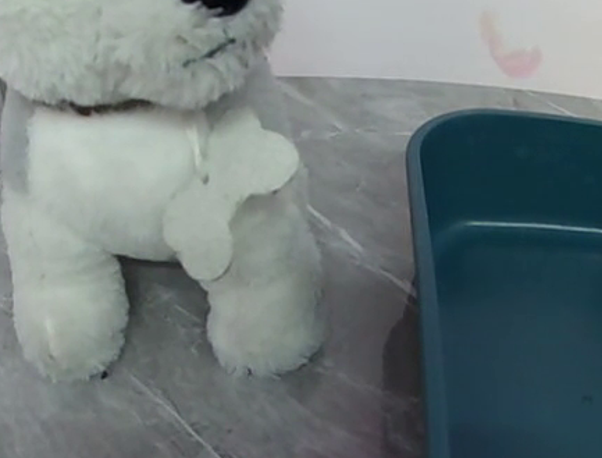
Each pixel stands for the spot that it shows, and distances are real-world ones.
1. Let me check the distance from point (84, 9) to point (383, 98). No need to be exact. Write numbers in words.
three hundred nine millimetres
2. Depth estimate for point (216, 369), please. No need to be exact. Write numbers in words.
two hundred thirty-six millimetres
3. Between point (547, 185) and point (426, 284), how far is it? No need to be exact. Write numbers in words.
one hundred forty millimetres
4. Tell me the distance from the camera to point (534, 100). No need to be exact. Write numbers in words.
four hundred twenty-three millimetres
